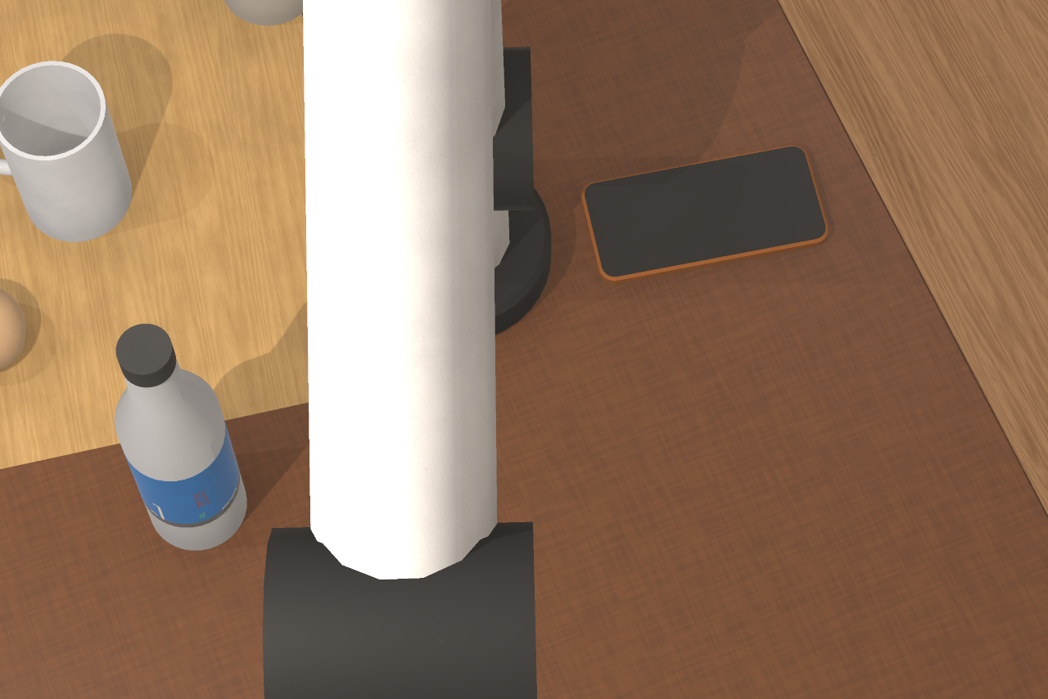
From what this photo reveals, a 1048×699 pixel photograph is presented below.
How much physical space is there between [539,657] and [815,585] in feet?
0.567

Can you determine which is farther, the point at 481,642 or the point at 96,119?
the point at 96,119

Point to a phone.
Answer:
[704, 214]

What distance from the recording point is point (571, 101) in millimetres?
1711

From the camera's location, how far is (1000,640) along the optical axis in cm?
155.6

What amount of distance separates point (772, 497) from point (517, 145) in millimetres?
288

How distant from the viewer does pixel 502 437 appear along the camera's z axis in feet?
5.293

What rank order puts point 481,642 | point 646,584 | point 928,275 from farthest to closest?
point 928,275 → point 646,584 → point 481,642

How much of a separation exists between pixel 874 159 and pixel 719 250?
3.614 feet

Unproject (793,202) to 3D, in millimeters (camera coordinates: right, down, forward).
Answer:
(173, -94, 1669)

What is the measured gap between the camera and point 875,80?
9.057ft

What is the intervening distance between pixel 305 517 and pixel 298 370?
0.324ft

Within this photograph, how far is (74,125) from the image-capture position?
5.474 feet

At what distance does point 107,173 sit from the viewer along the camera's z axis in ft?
5.323

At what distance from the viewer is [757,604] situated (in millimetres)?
1567

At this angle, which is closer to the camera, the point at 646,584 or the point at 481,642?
the point at 481,642

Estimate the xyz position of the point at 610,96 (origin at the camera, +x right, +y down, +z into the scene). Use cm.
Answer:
(5.7, -16.7, 171.3)

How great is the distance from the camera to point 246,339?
1.642 metres
